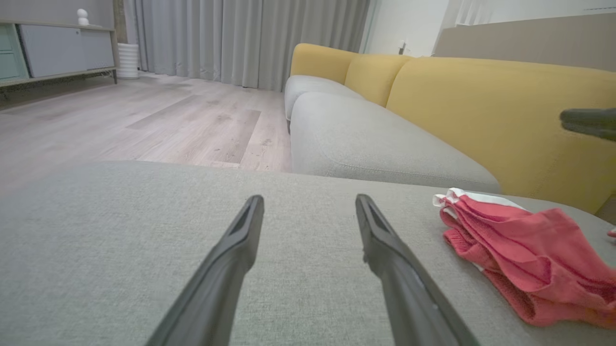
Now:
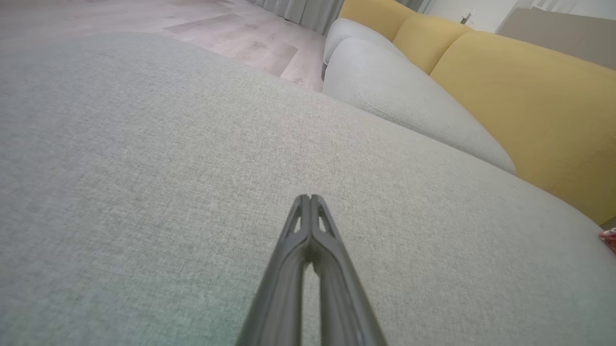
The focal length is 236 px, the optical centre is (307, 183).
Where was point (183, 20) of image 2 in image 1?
[145, 114]
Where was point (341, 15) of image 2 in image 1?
[293, 72]
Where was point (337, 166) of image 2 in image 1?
[305, 292]
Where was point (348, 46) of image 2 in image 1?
[304, 102]
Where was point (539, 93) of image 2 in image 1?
[492, 103]
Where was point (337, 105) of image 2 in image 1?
[298, 188]
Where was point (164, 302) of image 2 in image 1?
out of view
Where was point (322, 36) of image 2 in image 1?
[281, 93]
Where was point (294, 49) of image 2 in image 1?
[257, 112]
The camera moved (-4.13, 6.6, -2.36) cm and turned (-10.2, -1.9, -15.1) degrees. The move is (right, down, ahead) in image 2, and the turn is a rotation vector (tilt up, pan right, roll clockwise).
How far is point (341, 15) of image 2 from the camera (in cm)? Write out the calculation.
Match in image 1: (293, 72)
Lens distortion: small
Corrected for the turn = (293, 72) rotated by (10.2, 1.9, 15.1) degrees = (338, 17)
Disparity in x = 338 - 341 = -3 px, too small to triangulate
Depth ≈ 238.6 cm
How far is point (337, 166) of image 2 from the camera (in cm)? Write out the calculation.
Match in image 1: (305, 292)
Lens distortion: small
Corrected for the turn = (305, 292) rotated by (10.2, 1.9, 15.1) degrees = (291, 242)
Disparity in y = 242 - 166 = 76 px
Pixels from centre = 242 - 183 = 59 px
Depth = (focal length * move down - pixels from centre * move ahead) / disparity = (236 * 6.6 - 59 * (-2.36)) / 76 = (1557.6 - (-139.24)) / 76 = 1696.84 / 76 = 22.3 cm
